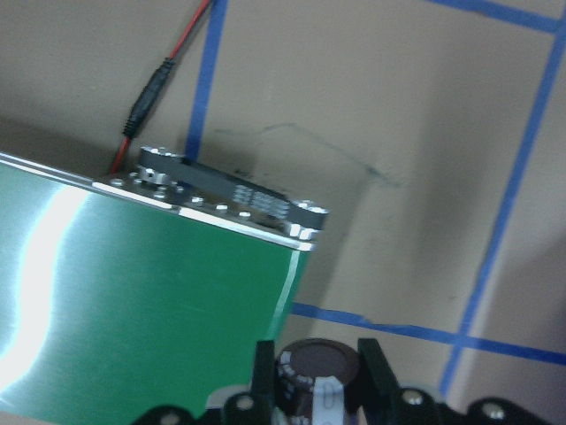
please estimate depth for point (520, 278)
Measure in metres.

0.319 m.

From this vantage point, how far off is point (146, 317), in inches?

9.4 in.

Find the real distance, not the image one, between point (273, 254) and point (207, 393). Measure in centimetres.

9.7 cm.

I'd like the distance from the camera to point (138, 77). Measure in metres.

0.278 m.

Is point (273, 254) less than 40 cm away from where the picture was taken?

Yes.

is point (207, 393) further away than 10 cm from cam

Yes.

